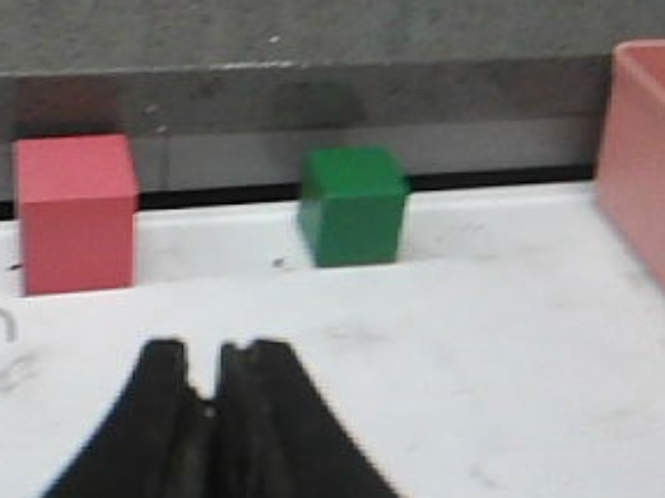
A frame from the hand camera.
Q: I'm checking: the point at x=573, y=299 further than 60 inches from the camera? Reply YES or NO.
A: NO
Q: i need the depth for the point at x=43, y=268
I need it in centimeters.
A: Roughly 58.4 centimeters.
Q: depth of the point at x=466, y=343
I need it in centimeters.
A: 60.3 centimeters or so.
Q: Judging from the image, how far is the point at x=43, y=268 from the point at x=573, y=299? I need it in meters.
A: Best guess: 0.287 meters.
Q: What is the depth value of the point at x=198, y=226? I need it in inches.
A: I'd estimate 26.0 inches.
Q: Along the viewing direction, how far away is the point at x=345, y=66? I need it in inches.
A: The depth is 25.2 inches.
